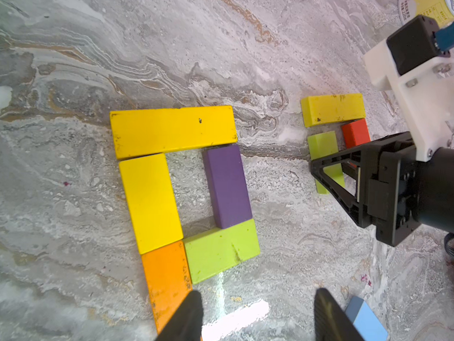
remaining stroke from the fingertips to the short yellow block at (325, 109) (m)	0.198
remaining stroke from the fingertips to the white bracket at (424, 91) (m)	0.120
remaining stroke from the fingertips to the long yellow block at (149, 130) (m)	0.101
remaining stroke from the fingertips to the purple block at (226, 183) (m)	0.108
sideways and up-down TCP shift to the short yellow block at (325, 109) (m)	0.073 to the right, then 0.017 up
claw alignment to the long yellow block at (149, 130) (m)	0.077 to the left, then 0.029 up
tool-frame up/down offset to the white bracket at (424, 91) (m)	0.051 up
